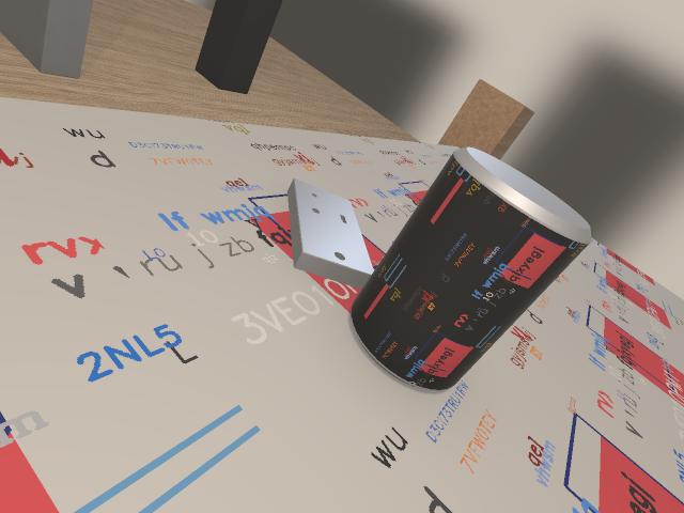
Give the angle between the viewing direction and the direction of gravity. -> 62°
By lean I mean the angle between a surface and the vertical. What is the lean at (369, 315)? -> 0°
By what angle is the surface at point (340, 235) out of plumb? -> 90°
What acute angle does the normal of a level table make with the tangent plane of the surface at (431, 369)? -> 0°
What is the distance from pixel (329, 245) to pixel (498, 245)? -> 5 in
